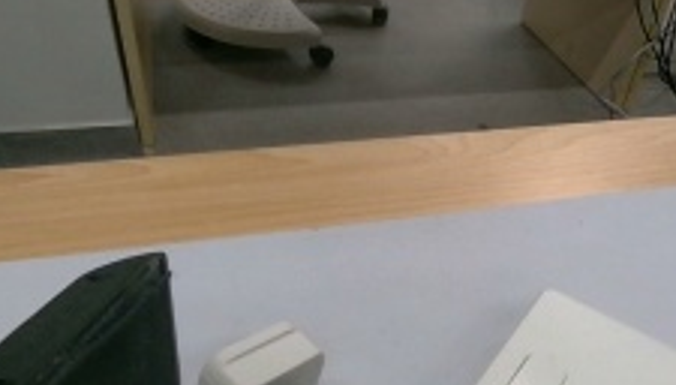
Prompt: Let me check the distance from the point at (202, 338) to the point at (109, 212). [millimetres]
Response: approx. 118 millimetres

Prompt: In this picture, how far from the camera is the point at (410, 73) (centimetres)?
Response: approx. 181.4 centimetres

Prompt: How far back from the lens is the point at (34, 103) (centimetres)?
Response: approx. 131.6 centimetres

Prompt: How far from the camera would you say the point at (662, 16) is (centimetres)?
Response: approx. 151.2 centimetres

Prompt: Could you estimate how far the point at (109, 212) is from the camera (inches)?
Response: approx. 12.9 inches

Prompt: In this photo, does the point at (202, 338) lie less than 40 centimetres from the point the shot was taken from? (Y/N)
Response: Y

